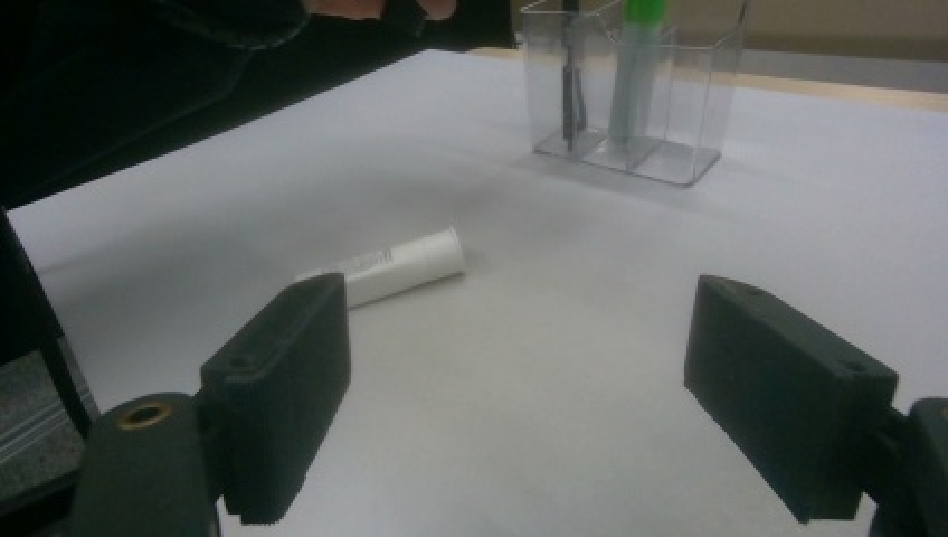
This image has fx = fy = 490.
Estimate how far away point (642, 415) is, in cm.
19.0
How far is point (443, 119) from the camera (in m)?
0.46
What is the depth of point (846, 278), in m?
0.23
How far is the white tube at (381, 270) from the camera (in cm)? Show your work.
Physical size ≈ 2.5 cm
Edges: (375, 252), (390, 297)
Size in pixels = sqrt((390 - 375)^2 + (297 - 252)^2) = 47 px
Depth = focal length * physical size / size in pixels = 490 * 2.5 / 47 = 26.1 cm
